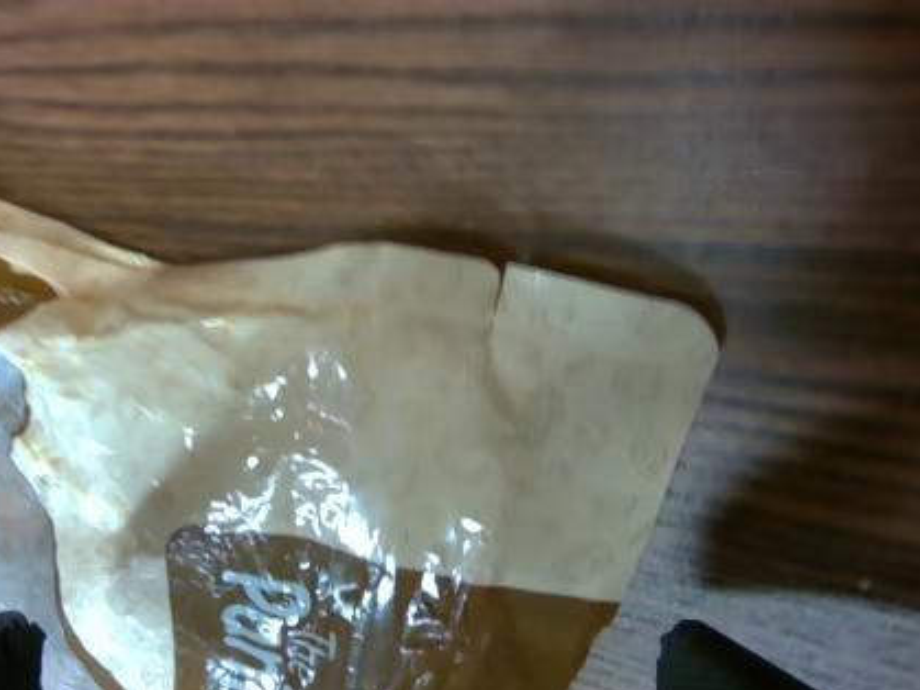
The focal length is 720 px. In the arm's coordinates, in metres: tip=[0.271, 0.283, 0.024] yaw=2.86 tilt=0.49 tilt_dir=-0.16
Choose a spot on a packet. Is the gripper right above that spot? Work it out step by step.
Packet: at (295, 469)
Going straight down, the gripper lands at: (427, 568)
Gap right in the picture: about -0.024 m
Gap up in the picture: about 0.011 m
Picture right, in the arm's axes = (cos(yaw), sin(yaw)) = (cos(2.86), sin(2.86)) = (-0.961, 0.278)
Picture up, in the arm's axes = (-sin(yaw), cos(yaw)) = (-0.278, -0.961)
Move = gap right * picture right + gap up * picture up = -0.024 * (-0.961, 0.278) + 0.011 * (-0.278, -0.961) = (0.020, -0.017) m
New position = tip + move = (0.271, 0.283) + (0.020, -0.017) = (0.291, 0.266) m
Length of the move = sqrt(0.020^2 + (-0.017)^2) = 0.026 m
Lined up (within 0.02 m)? 0.026 >= 0.02, so no
